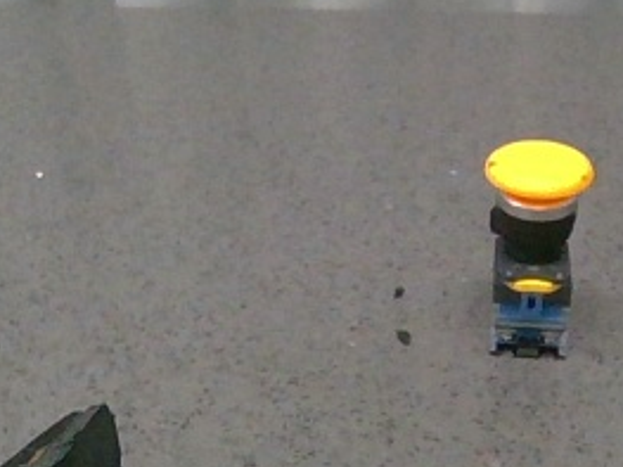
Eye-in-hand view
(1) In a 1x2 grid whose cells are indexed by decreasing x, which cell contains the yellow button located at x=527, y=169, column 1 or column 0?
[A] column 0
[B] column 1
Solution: A
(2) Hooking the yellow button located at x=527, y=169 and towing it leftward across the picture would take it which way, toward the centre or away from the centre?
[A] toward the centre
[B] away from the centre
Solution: A
